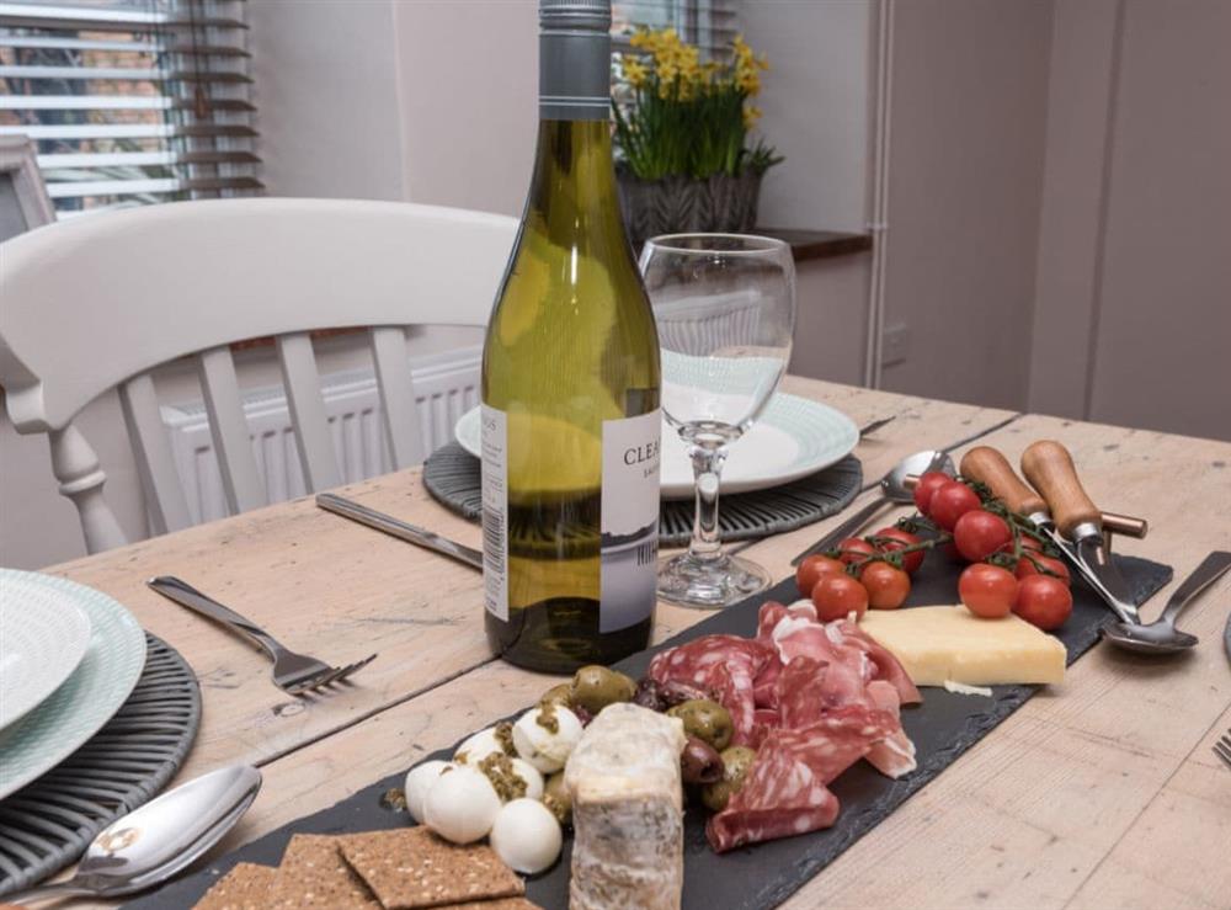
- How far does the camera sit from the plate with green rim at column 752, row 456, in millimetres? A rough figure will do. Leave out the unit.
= 1259
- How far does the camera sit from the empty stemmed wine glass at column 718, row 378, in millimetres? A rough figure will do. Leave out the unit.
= 991
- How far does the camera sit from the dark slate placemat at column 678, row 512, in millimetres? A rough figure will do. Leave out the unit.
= 1172
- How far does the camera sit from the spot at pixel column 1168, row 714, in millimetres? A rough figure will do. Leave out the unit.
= 898
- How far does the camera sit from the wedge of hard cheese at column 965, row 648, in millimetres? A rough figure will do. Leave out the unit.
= 914
